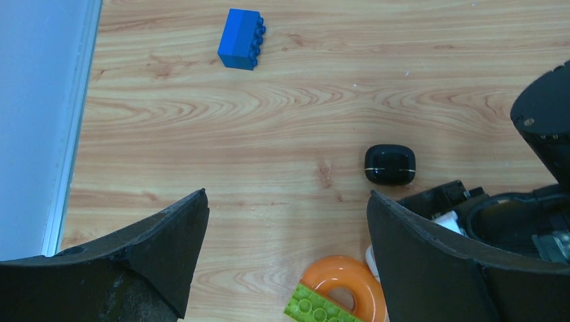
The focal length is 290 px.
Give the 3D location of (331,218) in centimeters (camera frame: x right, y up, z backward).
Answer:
(4.6, -6.1, -32.4)

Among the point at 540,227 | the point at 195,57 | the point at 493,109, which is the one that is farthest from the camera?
the point at 195,57

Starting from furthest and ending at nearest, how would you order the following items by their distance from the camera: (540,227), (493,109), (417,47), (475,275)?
(417,47) > (493,109) > (540,227) > (475,275)

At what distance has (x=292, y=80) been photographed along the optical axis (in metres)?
0.365

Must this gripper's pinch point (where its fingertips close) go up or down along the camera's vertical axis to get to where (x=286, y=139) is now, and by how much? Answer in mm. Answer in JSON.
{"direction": "up", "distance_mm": 47}

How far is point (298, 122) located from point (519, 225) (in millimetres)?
237

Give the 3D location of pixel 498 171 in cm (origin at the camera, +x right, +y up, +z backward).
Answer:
(22.8, -0.8, -31.5)

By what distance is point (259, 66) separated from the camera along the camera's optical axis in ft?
1.227

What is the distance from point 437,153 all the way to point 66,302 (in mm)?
345

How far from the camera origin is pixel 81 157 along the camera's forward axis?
1.228 feet

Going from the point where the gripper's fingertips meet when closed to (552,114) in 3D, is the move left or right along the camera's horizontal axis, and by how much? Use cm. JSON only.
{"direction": "right", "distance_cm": 11.8}

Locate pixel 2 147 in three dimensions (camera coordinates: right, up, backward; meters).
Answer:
(-0.349, 0.019, -0.349)

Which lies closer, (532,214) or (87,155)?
(532,214)

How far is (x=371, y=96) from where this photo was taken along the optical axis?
0.349 metres

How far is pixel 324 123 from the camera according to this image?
348 millimetres

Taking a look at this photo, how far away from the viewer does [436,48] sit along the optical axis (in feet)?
1.159

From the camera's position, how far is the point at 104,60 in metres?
0.403

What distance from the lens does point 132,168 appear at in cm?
36.3

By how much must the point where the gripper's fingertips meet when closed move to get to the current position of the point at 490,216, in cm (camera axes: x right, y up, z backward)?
(13.3, -1.7, -4.0)

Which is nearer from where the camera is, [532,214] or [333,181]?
[532,214]

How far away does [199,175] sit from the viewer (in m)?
0.351

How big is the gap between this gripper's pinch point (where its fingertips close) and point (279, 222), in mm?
186

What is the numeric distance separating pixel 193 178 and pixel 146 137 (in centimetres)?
8.6

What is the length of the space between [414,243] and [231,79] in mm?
332

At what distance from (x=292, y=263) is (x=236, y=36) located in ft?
0.900

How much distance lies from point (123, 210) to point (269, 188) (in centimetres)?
18.2

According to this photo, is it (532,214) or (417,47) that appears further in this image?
(417,47)
